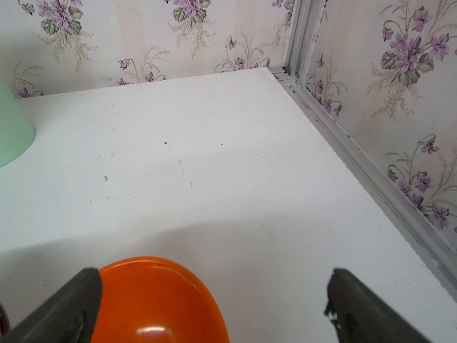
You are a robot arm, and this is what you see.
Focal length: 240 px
1. The orange bowl near (160, 319): how far in front of the fingers, along the direction the hand points? [cm]
3.5 cm
2. Which side of the fingers is the orange bowl near (160, 319) on, and how far over? [cm]
3.4 cm left
3. How much do I need to move up or down, in my own frame, to center the gripper on the orange bowl near (160, 319)? [cm]
8.6 cm down
